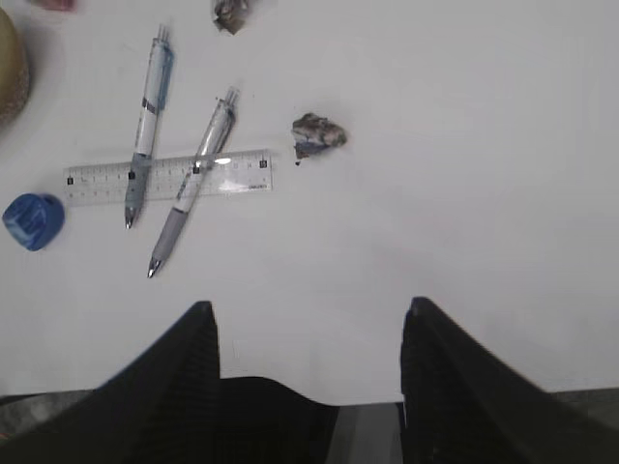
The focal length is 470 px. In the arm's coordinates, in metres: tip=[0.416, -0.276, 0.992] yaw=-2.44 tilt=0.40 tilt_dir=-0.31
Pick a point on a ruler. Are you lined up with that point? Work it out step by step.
Ruler: at (242, 171)
Going straight down, the gripper lands at: (369, 224)
Error right in the image: about -0.088 m
Error up in the image: about 0.037 m
Image right, in the arm's axes = (cos(yaw), sin(yaw)) = (cos(-2.44), sin(-2.44)) = (-0.764, -0.645)
Image up, in the arm's axes = (-sin(yaw), cos(yaw)) = (0.645, -0.764)
Move = error right * image right + error up * image up = -0.088 * (-0.764, -0.645) + 0.037 * (0.645, -0.764) = (0.091, 0.028) m
New position = tip + move = (0.416, -0.276) + (0.091, 0.028) = (0.507, -0.248) m
Distance to move = sqrt(0.091^2 + 0.028^2) = 0.095 m
Lined up (within 0.02 m)? 0.095 >= 0.02, so no
